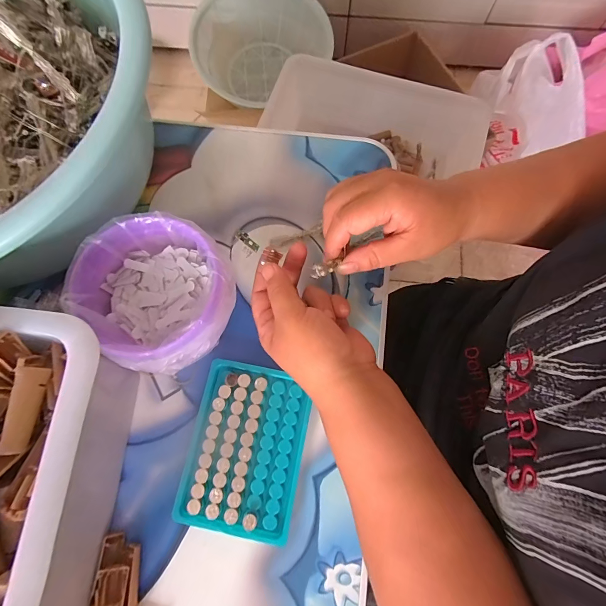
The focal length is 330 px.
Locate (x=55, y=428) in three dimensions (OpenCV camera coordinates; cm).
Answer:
(-13.7, 6.9, 18.0)

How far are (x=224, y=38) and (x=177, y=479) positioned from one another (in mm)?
1046

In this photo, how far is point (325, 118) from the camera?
66.9cm

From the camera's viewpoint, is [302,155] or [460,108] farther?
[460,108]

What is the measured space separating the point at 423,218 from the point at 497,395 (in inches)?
5.32

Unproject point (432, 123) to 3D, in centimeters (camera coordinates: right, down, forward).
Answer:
(24.7, -34.3, 62.4)

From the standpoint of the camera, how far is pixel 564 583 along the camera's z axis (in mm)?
158

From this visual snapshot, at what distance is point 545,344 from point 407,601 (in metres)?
0.17

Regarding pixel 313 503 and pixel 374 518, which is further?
pixel 313 503

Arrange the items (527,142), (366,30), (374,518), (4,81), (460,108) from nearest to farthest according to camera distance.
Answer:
1. (374,518)
2. (4,81)
3. (460,108)
4. (527,142)
5. (366,30)

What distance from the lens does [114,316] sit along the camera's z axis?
259 millimetres

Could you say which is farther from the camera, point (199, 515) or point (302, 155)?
point (302, 155)

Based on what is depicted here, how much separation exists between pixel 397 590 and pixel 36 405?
0.788 ft

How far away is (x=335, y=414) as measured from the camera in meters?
0.22

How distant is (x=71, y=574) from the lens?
0.24 metres

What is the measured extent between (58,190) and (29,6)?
227 millimetres

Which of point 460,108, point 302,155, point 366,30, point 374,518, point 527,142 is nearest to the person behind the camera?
point 374,518

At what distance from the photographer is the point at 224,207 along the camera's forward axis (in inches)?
13.85

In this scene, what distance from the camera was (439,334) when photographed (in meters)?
0.41

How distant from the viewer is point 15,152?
0.26 meters

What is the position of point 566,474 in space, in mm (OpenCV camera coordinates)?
(138, 90, 171)

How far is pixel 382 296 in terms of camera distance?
0.32m

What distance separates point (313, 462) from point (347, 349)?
12.2 cm
